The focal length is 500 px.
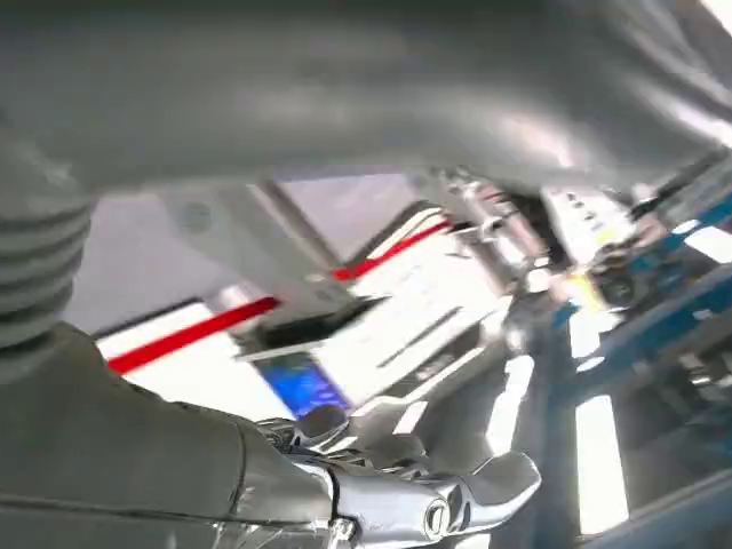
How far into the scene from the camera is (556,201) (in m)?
1.881

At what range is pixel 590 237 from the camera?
189.0 centimetres

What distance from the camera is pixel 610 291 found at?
6.403 ft

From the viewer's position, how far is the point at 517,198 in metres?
2.030

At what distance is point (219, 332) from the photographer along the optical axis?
128.3cm

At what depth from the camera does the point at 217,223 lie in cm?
142.8

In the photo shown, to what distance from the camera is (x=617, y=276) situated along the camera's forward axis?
196.5 cm

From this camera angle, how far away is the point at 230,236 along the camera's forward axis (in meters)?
1.429
